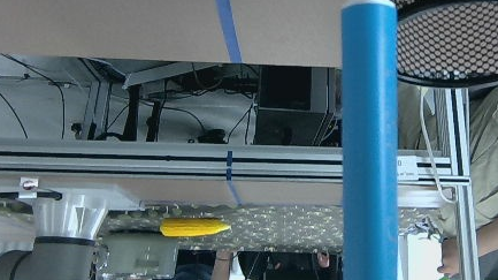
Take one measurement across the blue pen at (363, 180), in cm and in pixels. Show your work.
Real span ~ 1.4 cm
Endpoints: (343, 181), (397, 180)
Span in the image = sqrt((397 - 343)**2 + (181 - 180)**2) = 54 px
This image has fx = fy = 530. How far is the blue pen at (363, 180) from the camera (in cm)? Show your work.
Distance = focal length * real span / span in the image = 530 * 1.4 / 54 = 13.7 cm
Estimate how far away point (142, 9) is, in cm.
40.3
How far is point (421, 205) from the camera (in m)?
1.299
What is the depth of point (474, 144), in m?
1.514
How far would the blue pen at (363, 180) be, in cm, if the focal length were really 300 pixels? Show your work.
Distance = focal length * real span / span in the image = 300 * 1.4 / 54 = 7.8 cm
